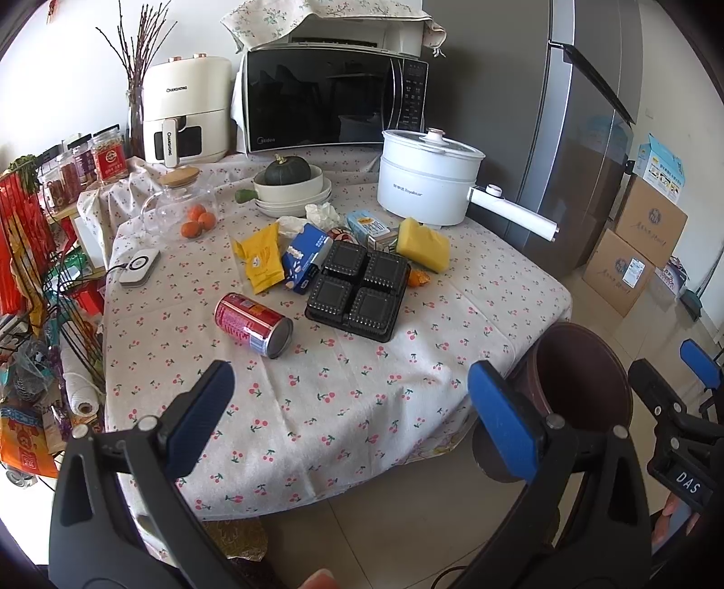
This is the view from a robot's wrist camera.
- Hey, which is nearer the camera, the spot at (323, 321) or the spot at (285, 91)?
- Looks like the spot at (323, 321).
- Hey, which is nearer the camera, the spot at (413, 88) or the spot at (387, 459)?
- Looks like the spot at (387, 459).
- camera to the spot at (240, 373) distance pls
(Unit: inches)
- Roughly 11.3 inches.
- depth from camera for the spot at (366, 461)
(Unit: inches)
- Its depth is about 10.3 inches.
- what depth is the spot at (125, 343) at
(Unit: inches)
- It's 11.2 inches away.
